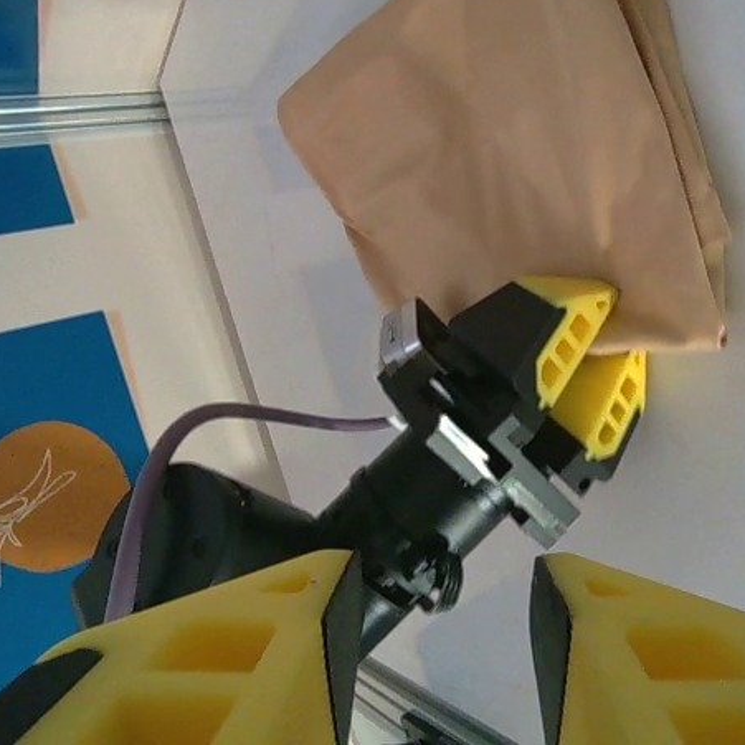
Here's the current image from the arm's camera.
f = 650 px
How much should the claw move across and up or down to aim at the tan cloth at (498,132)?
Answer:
Right: 2.4 centimeters; up: 2.6 centimeters.
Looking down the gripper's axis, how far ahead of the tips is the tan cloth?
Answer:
24.6 centimeters.
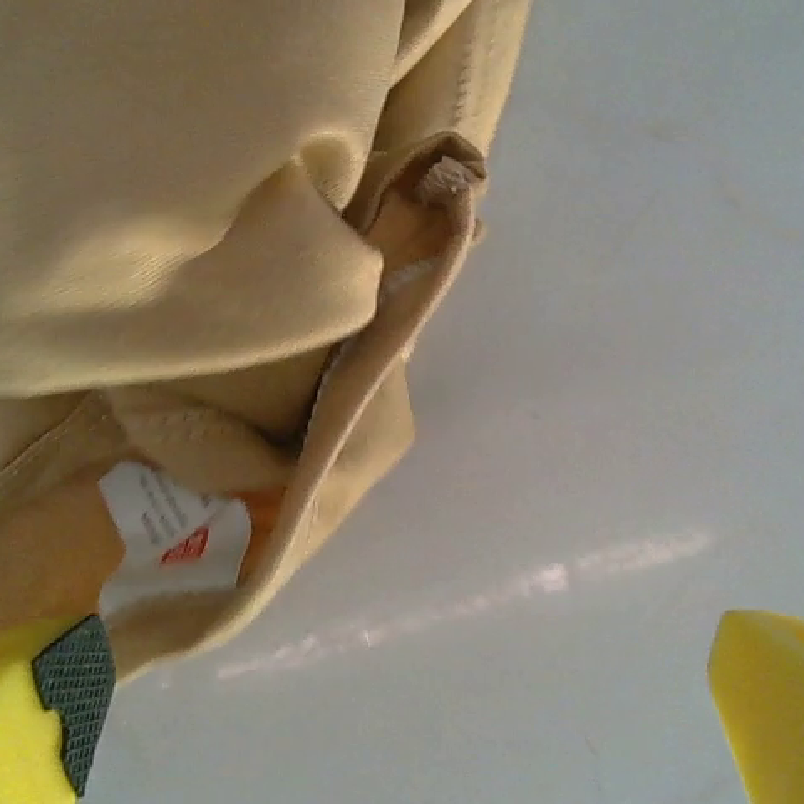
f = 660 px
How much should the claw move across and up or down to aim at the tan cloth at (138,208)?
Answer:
Left: 3.0 centimeters; up: 6.0 centimeters.
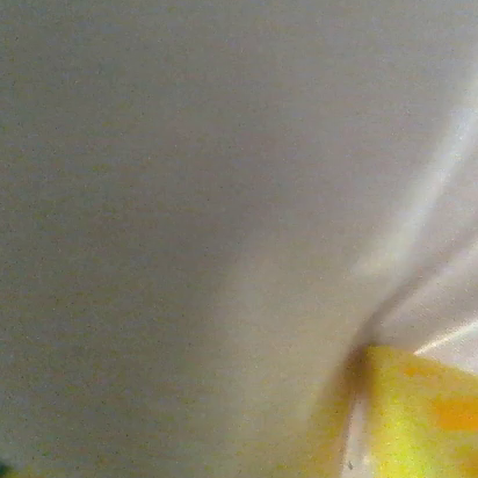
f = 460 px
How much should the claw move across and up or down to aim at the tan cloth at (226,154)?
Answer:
Left: 1.2 centimeters; up: 4.4 centimeters.
